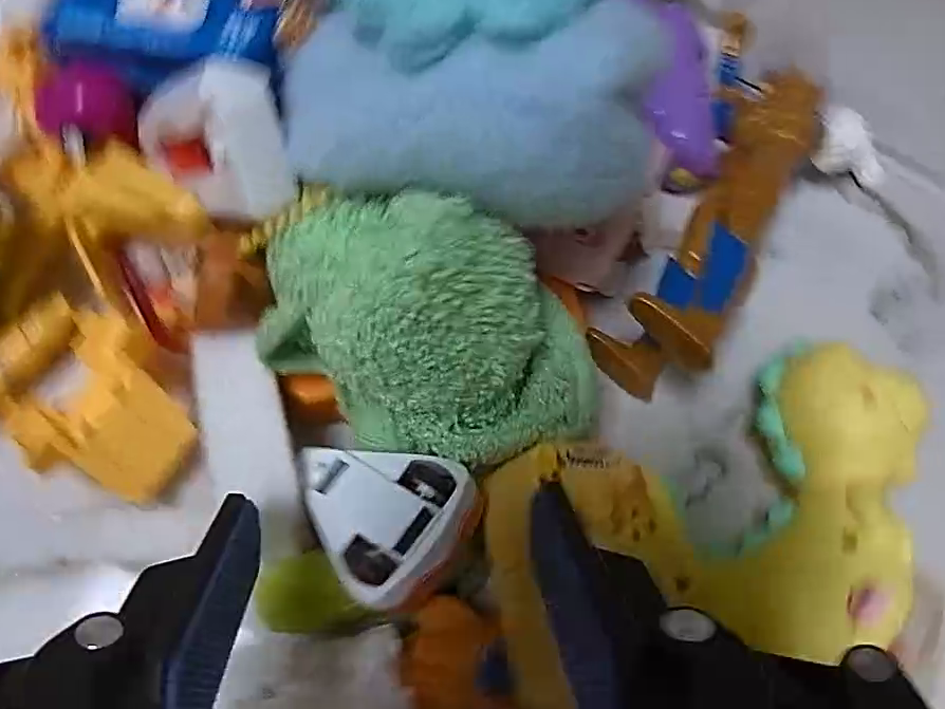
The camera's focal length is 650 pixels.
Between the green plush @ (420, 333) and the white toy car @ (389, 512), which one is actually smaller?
white toy car
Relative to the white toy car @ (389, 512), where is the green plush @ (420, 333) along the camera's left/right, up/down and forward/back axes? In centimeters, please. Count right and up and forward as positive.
[0.6, 3.5, -0.8]
